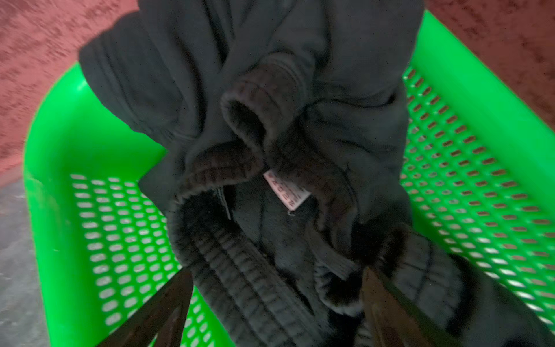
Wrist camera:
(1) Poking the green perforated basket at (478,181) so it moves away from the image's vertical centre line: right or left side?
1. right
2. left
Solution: 2
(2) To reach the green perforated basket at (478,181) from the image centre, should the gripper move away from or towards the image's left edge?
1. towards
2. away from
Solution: 2
